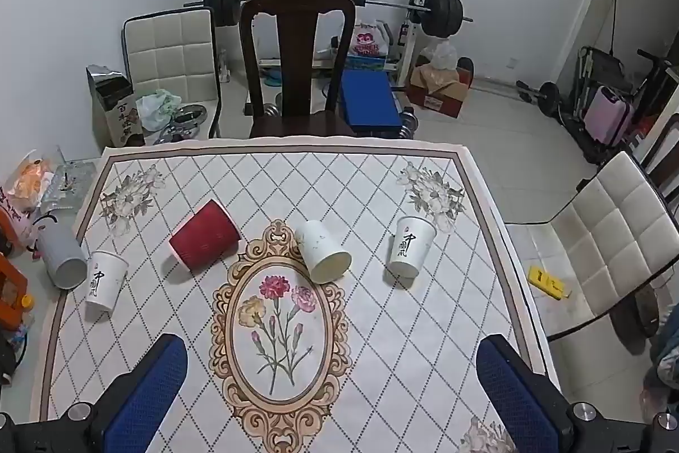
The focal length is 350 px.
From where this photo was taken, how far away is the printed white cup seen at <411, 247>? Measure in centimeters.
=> 56
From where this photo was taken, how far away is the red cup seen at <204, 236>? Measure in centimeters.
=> 53
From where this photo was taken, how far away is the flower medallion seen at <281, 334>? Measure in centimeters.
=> 51
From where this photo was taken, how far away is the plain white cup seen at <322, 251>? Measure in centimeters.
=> 53
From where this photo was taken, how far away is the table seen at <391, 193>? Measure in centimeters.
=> 70
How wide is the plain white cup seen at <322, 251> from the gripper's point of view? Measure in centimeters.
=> 6
